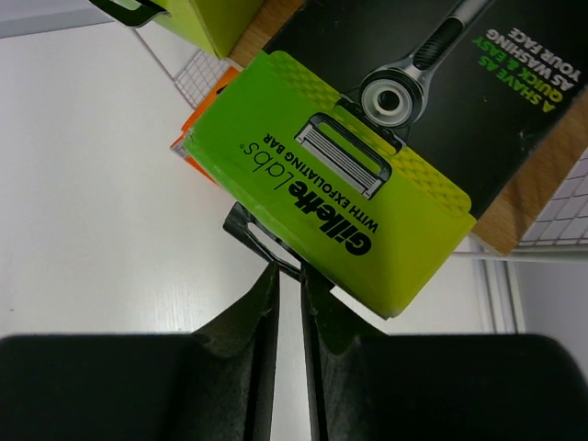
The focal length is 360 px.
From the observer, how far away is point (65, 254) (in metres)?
0.44

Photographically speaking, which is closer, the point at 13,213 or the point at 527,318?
the point at 527,318

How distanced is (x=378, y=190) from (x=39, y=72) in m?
0.53

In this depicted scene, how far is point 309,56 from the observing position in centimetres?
12.6

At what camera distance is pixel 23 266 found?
443mm

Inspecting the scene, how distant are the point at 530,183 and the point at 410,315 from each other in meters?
0.28

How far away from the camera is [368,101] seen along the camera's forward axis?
124 mm

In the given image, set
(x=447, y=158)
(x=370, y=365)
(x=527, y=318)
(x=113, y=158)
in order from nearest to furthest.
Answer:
(x=370, y=365)
(x=447, y=158)
(x=527, y=318)
(x=113, y=158)

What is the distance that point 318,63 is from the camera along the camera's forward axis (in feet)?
0.41

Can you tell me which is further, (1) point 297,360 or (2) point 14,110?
(2) point 14,110

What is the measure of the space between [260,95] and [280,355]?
35.4 cm

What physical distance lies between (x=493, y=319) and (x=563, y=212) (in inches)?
11.81

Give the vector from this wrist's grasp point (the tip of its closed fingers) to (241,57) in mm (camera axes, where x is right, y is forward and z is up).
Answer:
(-25, 37, 106)

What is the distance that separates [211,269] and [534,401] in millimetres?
418

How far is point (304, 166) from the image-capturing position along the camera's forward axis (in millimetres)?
120

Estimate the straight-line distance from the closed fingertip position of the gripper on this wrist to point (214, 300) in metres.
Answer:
0.30

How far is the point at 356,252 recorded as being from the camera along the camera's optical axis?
0.12m

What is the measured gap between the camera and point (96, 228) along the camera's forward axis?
442 mm

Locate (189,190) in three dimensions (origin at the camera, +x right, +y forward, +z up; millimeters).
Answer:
(-126, 440, 38)

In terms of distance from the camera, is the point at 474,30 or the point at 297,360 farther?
the point at 297,360

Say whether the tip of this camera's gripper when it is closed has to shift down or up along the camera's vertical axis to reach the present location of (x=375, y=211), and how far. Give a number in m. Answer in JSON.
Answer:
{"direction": "up", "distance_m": 0.024}

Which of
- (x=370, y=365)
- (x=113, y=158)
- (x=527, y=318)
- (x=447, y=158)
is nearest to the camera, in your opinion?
(x=370, y=365)

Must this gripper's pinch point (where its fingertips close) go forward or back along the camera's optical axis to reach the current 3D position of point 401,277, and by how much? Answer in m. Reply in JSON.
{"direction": "back", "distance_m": 0.033}

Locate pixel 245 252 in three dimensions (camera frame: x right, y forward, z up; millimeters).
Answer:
(-55, 429, -37)

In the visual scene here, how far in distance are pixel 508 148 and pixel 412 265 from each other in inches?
2.06

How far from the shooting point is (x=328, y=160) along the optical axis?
0.394 feet

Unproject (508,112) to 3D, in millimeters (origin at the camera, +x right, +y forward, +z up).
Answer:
(74, 122, 37)
